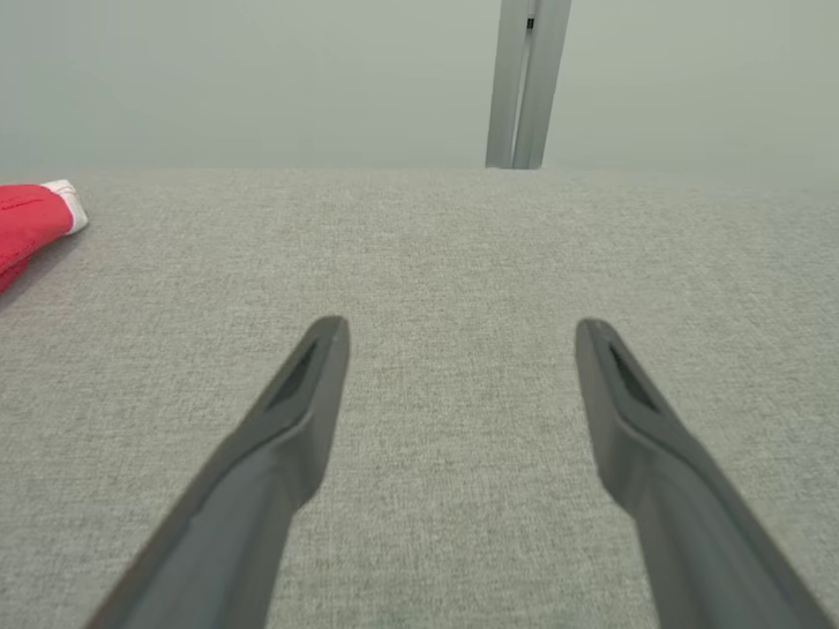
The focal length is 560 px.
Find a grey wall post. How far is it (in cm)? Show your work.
Pixel: (532, 36)
Opposite edges: (498, 33), (563, 41)
Apparent span = √((563 − 498)² + (41 − 33)²) = 65 px
Physical span ≈ 7.7 cm
Distance from the camera = focal length × physical span ÷ apparent span = 560 × 7.7 ÷ 65 = 66.3 cm
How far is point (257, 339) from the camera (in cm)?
23.4
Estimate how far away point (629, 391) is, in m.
0.090
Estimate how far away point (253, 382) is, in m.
0.216
